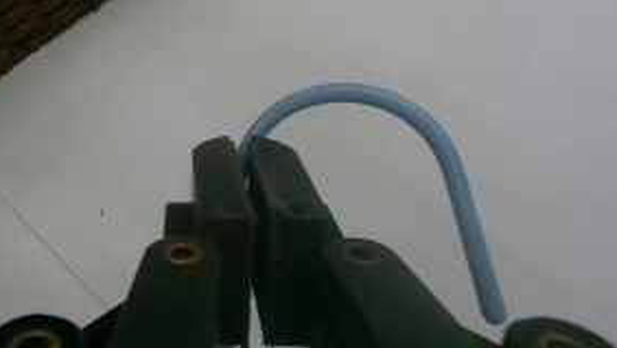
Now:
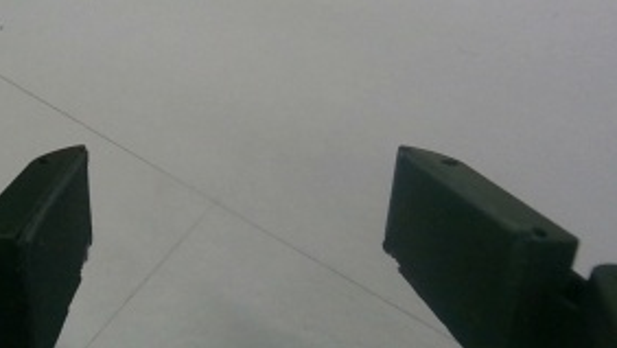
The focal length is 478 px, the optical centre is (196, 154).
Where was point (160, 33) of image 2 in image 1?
hidden
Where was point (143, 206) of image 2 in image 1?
out of view
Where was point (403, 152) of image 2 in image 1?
on the gripper
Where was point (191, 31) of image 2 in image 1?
hidden
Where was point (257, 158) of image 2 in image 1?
out of view
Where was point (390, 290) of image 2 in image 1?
out of view
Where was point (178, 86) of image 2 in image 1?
out of view
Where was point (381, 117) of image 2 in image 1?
out of view
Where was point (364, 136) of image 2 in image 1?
out of view
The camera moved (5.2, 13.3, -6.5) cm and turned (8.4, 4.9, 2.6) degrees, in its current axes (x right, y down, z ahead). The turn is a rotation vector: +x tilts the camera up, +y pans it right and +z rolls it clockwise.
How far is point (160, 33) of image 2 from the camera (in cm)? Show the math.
Match in image 1: hidden, so can't triangulate
Depth ≈ 25.8 cm
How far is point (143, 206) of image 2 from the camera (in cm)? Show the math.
Match in image 1: out of view, so can't triangulate
Depth ≈ 18.6 cm
